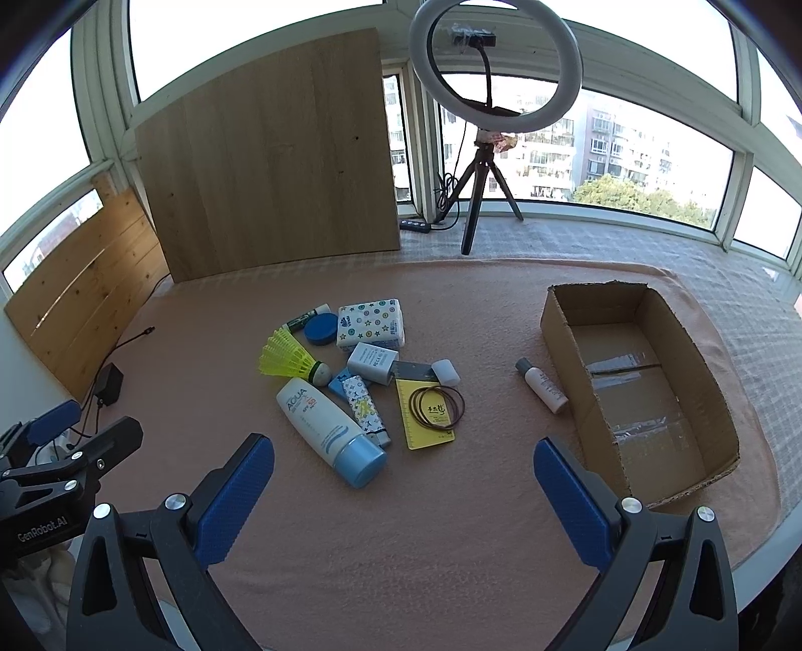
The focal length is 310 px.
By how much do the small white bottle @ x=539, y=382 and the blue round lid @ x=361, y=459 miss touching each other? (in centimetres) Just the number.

16.2

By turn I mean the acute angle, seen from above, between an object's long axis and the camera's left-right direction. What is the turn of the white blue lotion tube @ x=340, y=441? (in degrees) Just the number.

43

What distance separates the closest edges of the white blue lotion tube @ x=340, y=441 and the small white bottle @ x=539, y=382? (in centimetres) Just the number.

16.3

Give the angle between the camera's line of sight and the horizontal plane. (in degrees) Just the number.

44

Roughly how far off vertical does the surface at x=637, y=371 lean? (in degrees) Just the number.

88

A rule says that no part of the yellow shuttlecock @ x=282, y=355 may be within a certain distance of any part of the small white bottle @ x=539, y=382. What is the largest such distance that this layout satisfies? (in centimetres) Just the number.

20.4

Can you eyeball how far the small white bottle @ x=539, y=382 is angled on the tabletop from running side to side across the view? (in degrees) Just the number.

64

